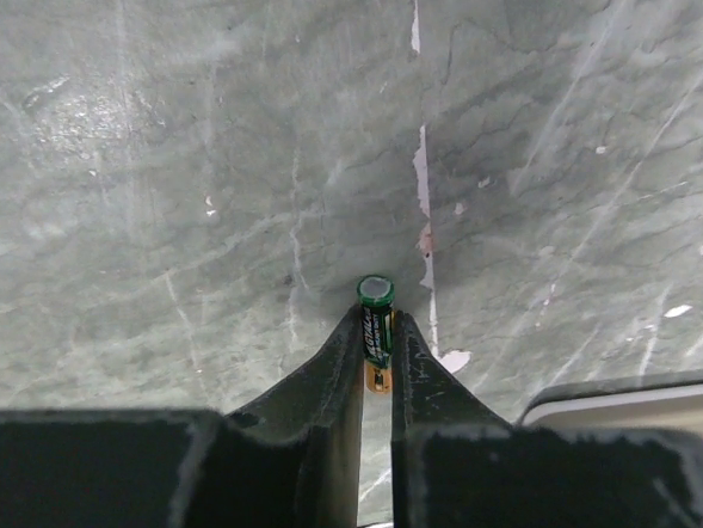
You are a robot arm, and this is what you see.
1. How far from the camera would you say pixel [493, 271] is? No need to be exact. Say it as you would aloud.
fourteen centimetres
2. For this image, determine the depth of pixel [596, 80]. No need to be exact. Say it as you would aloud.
ten centimetres
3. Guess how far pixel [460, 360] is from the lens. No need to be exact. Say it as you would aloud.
seventeen centimetres
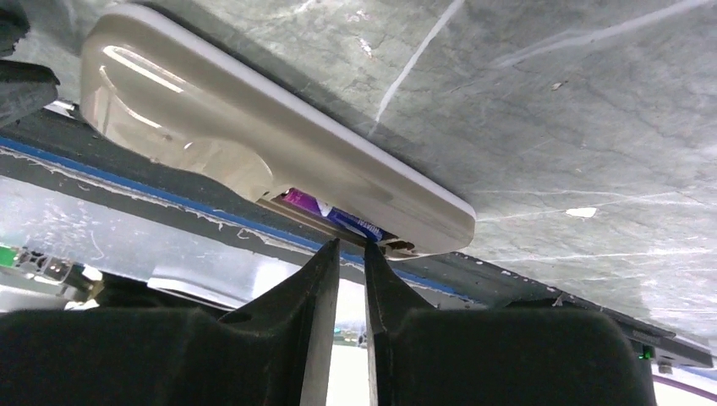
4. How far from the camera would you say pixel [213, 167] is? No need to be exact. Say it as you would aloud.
eleven centimetres
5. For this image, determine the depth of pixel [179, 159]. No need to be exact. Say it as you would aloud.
ten centimetres
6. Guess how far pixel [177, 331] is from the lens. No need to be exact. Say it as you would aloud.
three centimetres
